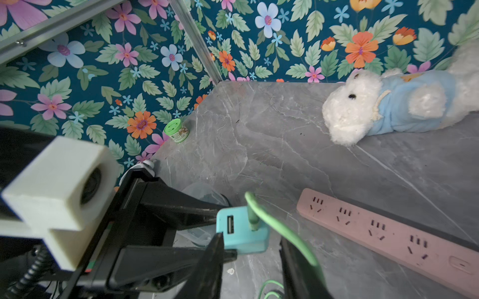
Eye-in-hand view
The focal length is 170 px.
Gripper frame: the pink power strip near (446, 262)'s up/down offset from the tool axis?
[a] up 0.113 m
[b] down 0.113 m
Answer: b
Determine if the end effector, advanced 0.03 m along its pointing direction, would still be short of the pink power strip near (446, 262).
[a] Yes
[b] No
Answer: a
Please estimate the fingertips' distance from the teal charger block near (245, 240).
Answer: 0.019 m.
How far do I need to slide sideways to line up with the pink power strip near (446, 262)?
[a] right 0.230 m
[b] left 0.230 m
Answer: a
